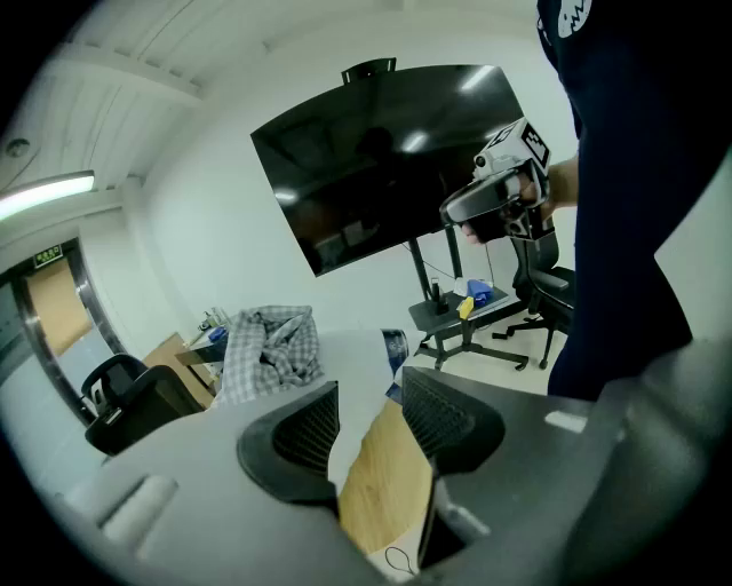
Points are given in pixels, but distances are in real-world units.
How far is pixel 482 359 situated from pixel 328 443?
1.34 metres

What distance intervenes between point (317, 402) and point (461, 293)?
0.91 metres

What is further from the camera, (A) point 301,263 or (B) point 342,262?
(A) point 301,263

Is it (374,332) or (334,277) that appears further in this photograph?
(334,277)

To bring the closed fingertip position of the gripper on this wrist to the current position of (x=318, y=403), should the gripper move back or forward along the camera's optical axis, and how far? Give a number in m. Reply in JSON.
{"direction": "back", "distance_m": 0.039}

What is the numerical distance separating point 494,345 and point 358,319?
1082 millimetres

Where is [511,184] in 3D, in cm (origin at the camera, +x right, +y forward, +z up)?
(15.7, 13.8, 11.3)

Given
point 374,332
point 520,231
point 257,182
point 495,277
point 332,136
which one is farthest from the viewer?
point 495,277

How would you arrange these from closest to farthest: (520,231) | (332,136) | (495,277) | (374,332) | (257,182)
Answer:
1. (520,231)
2. (374,332)
3. (332,136)
4. (257,182)
5. (495,277)

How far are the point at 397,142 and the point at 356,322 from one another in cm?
117.8

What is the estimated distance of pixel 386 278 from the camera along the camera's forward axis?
1.19 m

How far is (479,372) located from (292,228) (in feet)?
4.52

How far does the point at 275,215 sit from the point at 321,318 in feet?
2.79

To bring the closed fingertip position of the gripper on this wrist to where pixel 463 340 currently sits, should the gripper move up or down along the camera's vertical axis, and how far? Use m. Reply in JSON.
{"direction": "down", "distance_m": 0.319}

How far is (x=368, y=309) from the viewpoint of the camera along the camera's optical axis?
1.30 m

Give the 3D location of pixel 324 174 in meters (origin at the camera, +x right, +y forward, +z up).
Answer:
(-0.165, 0.579, 0.435)

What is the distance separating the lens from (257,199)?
1.01 meters

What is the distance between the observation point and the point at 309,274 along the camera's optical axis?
1209 mm

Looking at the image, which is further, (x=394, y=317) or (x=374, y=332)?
(x=394, y=317)

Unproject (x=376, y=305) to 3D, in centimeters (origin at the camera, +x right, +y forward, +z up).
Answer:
(6.9, 128.0, -12.5)

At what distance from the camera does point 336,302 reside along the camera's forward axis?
129.0 cm

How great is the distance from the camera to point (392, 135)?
1.660 feet

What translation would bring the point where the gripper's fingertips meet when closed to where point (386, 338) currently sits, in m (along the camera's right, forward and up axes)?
(0.038, 0.307, -0.071)

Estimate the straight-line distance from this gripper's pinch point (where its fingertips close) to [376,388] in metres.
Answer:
0.27

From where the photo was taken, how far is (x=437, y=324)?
29.11 inches

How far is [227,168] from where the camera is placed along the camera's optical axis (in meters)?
0.91

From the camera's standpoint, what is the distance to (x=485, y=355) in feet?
3.44
